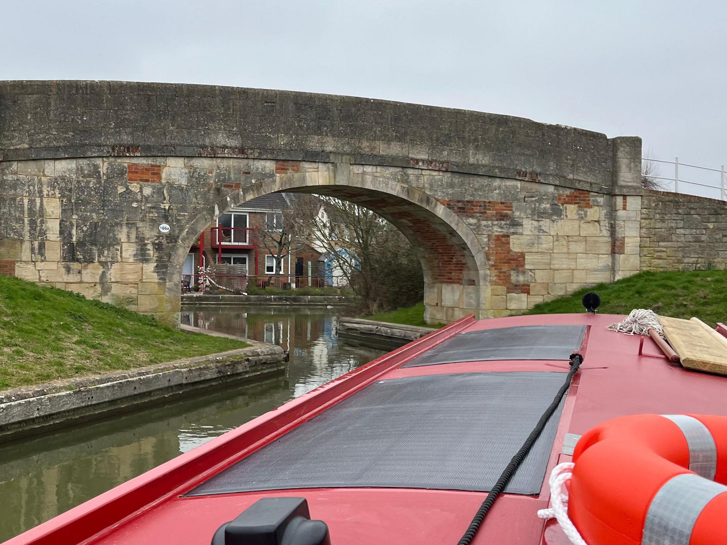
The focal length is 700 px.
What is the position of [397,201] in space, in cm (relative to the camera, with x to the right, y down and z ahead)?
(57, -119, 1175)

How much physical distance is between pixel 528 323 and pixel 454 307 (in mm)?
8179

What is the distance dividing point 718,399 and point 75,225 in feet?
29.6

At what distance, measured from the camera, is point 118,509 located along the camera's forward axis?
5.52 ft

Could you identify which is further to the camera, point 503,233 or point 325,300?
point 325,300

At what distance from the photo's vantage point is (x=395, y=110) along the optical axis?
1141 cm

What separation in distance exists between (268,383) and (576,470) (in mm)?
7972

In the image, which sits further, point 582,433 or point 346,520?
point 582,433

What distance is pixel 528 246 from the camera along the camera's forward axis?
12.5m

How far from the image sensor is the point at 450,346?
442 centimetres

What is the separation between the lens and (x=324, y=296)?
26.8 metres

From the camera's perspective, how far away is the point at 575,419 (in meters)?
2.33

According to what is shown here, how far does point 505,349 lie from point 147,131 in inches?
304

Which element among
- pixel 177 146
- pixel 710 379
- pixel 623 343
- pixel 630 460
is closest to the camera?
pixel 630 460

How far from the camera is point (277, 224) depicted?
3458cm

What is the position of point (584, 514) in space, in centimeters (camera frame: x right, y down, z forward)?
(37, 40, 118)

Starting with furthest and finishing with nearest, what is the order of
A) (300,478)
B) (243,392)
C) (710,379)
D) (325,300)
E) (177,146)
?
(325,300), (177,146), (243,392), (710,379), (300,478)

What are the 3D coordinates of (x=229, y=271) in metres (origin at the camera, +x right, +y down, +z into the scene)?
(-6.40, -0.03, 32.87)

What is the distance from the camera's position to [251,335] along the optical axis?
594 inches

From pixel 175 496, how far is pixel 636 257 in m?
12.7

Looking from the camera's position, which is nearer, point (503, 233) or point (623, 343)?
point (623, 343)

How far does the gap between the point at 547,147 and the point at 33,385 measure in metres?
9.68

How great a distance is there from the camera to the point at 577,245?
511 inches
